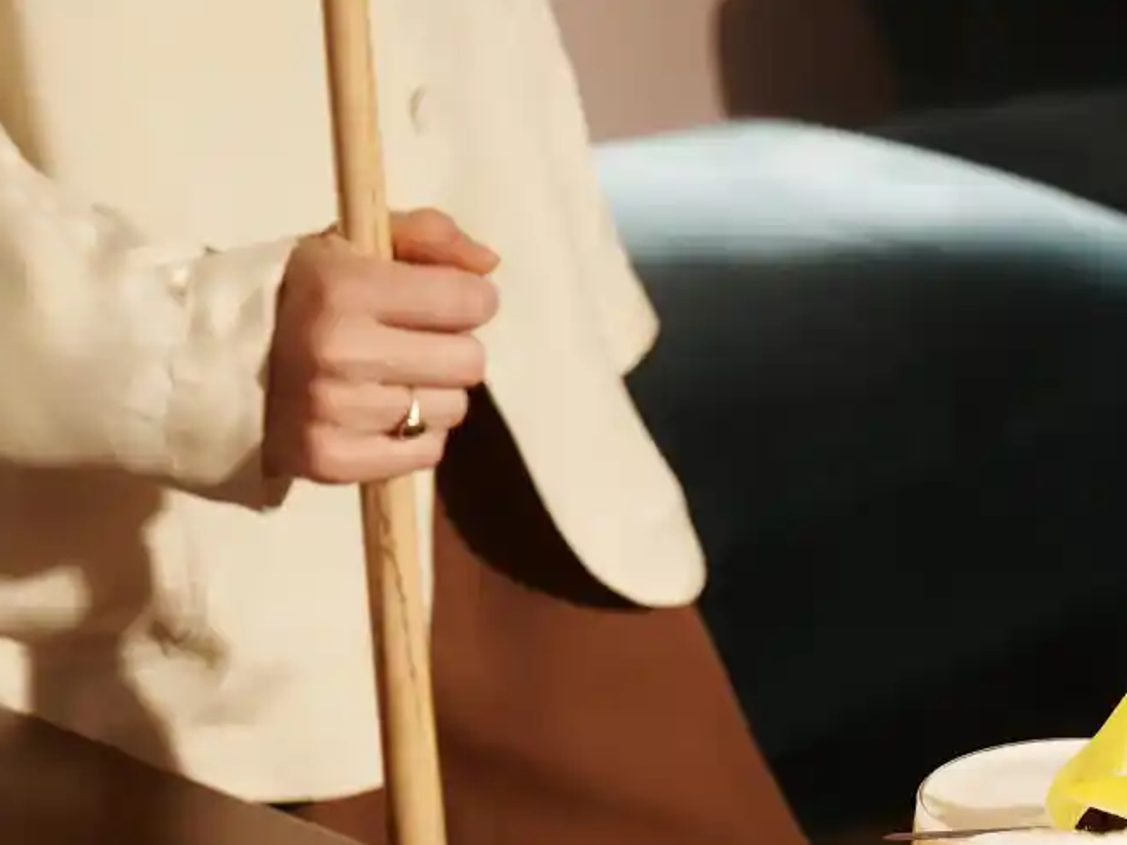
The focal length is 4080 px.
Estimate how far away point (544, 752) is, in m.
1.566
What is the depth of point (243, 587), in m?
1.472
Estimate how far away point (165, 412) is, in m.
1.344
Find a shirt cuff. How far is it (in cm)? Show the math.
Position in the image: (227, 376)
Endpoints: (215, 497), (241, 250)
Size in the image = √((241 − 215)² + (497 − 250)²) = 248 px
Physical size ≈ 8.1 cm
Depth = focal length × physical size / size in the image = 4080 × 8.1 / 248 = 133.3 cm
